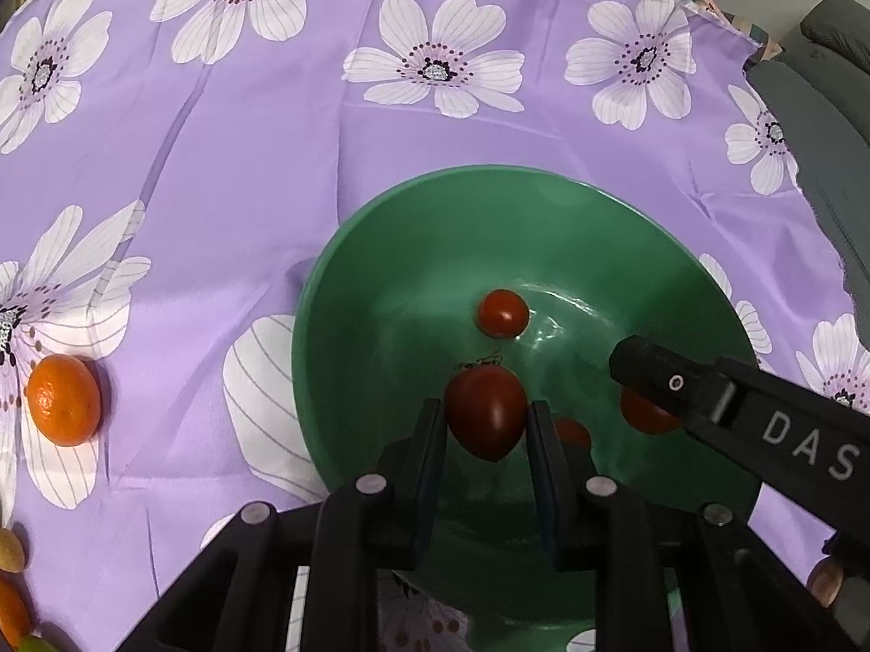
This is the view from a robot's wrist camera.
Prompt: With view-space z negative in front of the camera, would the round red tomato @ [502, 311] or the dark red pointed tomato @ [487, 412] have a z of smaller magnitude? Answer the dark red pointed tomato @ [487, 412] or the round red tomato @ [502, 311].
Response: The dark red pointed tomato

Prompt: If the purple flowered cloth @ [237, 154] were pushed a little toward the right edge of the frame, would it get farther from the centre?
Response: No

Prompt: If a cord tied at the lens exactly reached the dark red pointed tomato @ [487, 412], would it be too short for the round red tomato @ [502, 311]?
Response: Yes

